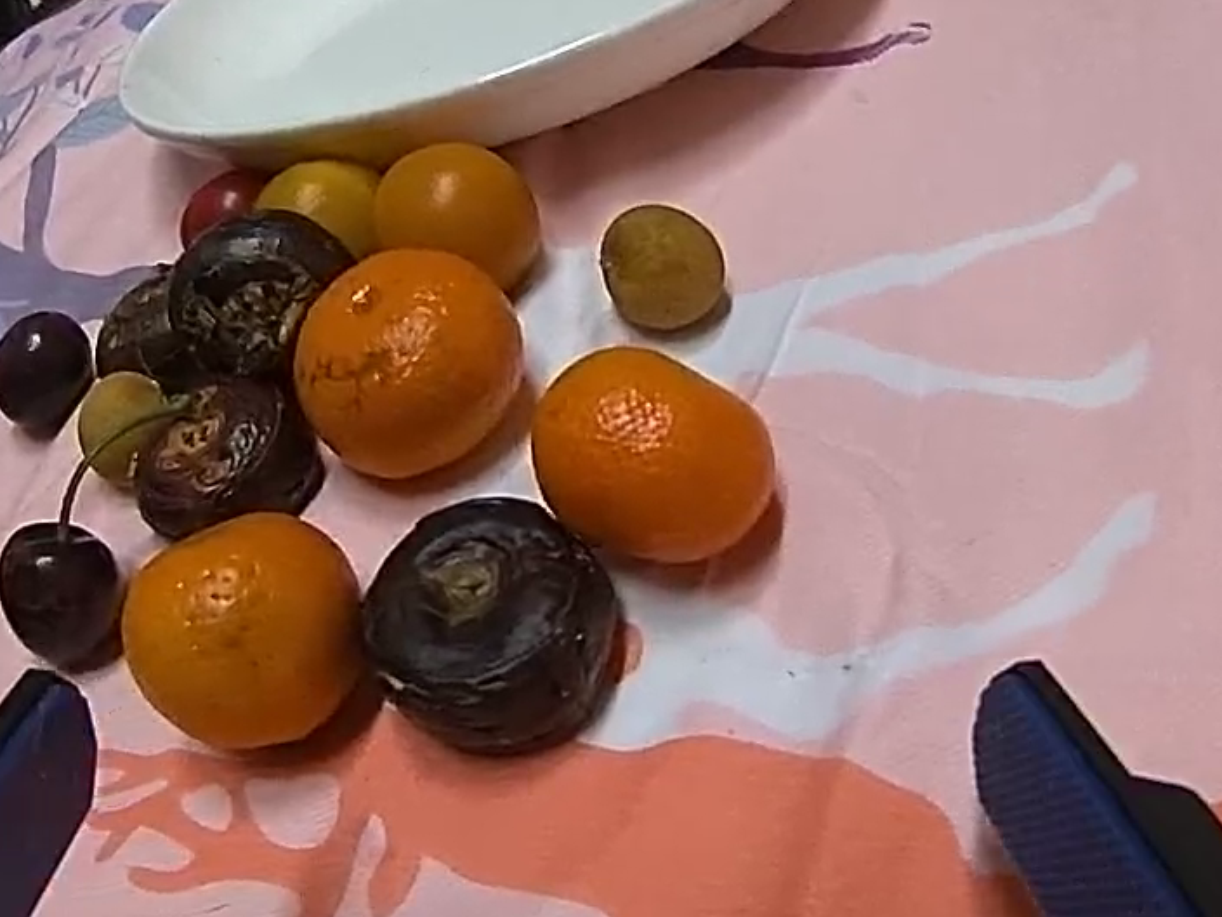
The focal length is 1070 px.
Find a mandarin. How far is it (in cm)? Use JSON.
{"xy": [245, 631], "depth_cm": 15.1}
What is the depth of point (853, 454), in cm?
17.7
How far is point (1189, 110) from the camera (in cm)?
20.4
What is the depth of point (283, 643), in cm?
15.3
